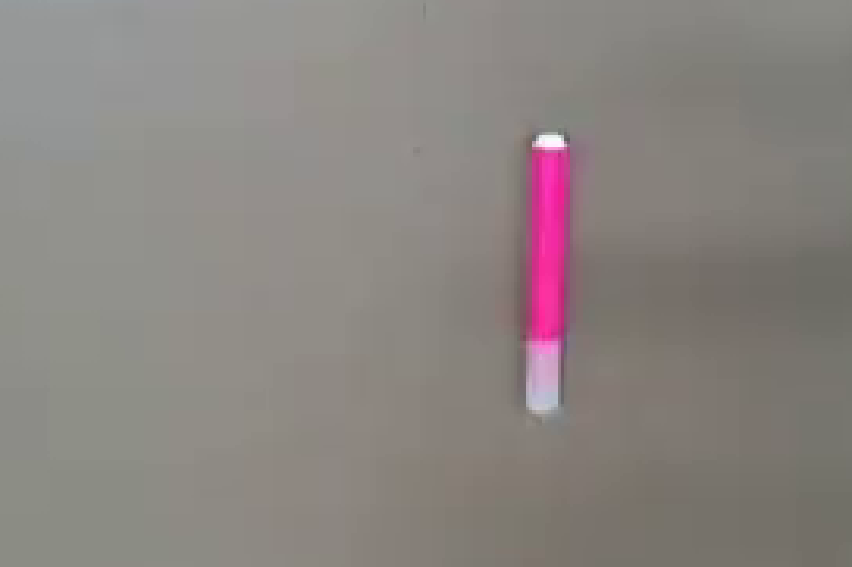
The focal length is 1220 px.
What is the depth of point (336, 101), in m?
0.563
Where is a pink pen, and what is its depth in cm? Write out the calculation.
Position in the image: (546, 267)
Edges: (541, 415), (551, 133)
Size in pixels = √((551 - 541)² + (415 - 133)²) = 282 px
True size ≈ 13.5 cm
Distance from the camera = focal length · true size / size in pixels = 1220 · 13.5 / 282 = 58.4 cm
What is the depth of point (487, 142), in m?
0.566
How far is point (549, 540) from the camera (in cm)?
60.4
